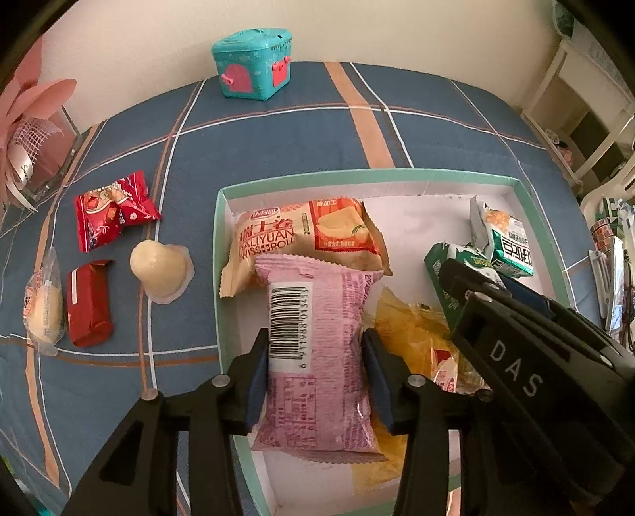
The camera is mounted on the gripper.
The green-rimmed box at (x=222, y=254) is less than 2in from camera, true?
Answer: no
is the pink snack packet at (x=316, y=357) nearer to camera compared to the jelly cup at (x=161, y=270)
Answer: yes
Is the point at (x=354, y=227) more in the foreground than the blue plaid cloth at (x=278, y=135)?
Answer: yes
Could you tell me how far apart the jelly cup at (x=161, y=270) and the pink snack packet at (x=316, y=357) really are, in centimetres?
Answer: They're about 11.6cm apart.
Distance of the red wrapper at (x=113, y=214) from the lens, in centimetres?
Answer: I'd say 14.4cm.
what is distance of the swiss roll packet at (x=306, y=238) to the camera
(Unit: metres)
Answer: 0.128m or so.
